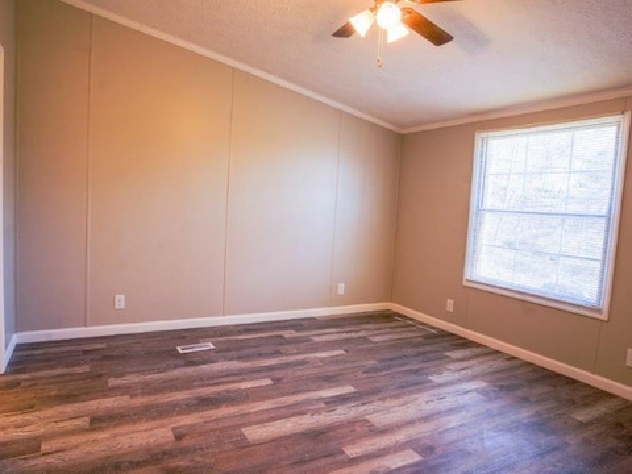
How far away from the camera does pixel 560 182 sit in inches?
141

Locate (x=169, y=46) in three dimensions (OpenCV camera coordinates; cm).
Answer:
(-138, -178, 368)

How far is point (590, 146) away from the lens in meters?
3.38

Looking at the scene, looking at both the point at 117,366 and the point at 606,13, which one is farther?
the point at 117,366

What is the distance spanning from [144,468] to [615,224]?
360 cm

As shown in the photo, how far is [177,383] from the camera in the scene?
9.20ft

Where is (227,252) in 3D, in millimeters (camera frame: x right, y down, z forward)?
(-934, 159, 4136)

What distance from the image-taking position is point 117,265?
362cm

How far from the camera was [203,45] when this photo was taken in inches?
147

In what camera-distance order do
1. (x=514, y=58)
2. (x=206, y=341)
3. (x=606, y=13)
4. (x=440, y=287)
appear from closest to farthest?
(x=606, y=13) < (x=514, y=58) < (x=206, y=341) < (x=440, y=287)

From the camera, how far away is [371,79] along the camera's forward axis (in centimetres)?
379

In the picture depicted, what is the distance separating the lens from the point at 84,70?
335 cm

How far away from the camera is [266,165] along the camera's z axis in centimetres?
427

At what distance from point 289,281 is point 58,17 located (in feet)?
10.6

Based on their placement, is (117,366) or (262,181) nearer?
(117,366)

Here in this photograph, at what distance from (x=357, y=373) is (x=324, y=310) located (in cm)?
163

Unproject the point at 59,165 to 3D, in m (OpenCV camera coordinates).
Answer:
(-2.19, -0.61, 3.32)

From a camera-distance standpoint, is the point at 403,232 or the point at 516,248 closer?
the point at 516,248

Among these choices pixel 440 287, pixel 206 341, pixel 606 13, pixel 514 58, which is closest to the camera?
pixel 606 13

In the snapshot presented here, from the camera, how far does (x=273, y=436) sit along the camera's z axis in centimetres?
226

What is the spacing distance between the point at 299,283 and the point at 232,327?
3.04ft

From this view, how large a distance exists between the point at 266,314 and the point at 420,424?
7.50 feet

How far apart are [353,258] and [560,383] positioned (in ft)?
8.00
